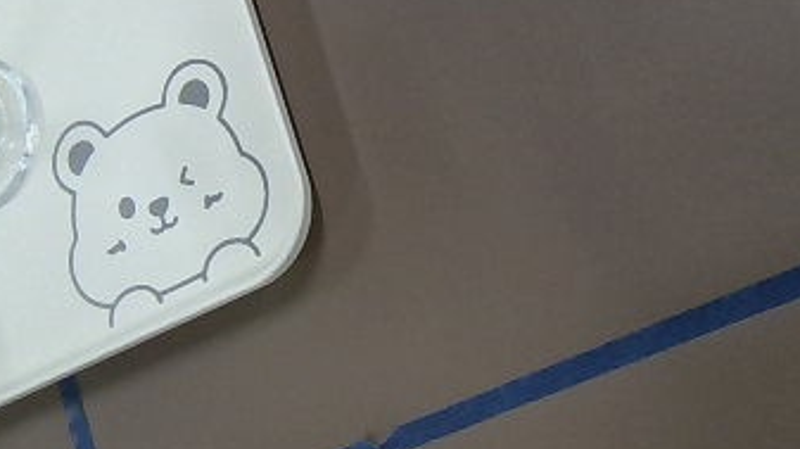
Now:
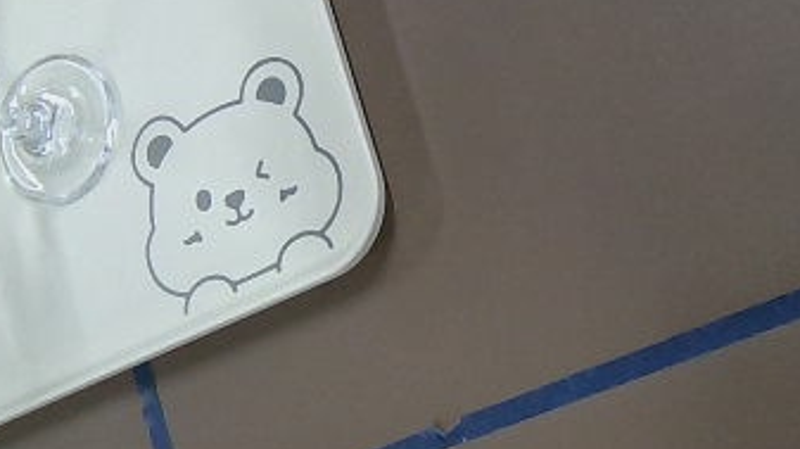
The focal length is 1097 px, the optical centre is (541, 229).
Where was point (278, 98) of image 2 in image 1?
[202, 101]
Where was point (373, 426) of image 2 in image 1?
[305, 439]
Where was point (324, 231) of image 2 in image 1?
[250, 238]
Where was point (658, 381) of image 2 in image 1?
[593, 388]
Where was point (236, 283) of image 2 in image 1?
[161, 293]
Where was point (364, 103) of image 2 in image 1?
[289, 105]
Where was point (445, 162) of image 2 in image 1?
[373, 166]
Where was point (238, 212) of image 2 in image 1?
[162, 220]
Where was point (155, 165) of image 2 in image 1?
[77, 171]
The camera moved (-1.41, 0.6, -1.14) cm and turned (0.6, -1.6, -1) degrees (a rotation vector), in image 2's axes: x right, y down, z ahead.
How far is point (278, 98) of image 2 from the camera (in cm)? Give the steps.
Match in image 1: (202, 101)
Lens distortion: small
Without the rotation = (202, 101) rotated by (-0.6, 1.6, 1) degrees = (238, 108)
Shift in x = 238 - 278 = -40 px
Pixels from centre = 238 - 541 = -303 px
Depth = (focal length * move right - pixels from centre * move ahead) / shift = (1097 * (-1.41) - (-303) * (-1.14)) / (-40) = (-1546.77 - 345.42) / (-40) = -1892.19 / (-40) = 47.3 cm
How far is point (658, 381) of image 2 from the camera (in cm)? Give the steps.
Match in image 1: (593, 388)
Lens distortion: small
Without the rotation = (593, 388) rotated by (-0.6, 1.6, 1) degrees = (621, 401)
Shift in x = 621 - 658 = -37 px
Pixels from centre = 621 - 541 = 80 px
Depth = (focal length * move right - pixels from centre * move ahead) / shift = (1097 * (-1.41) - 80 * (-1.14)) / (-37) = (-1546.77 - (-91.2)) / (-37) = -1455.57 / (-37) = 39.3 cm
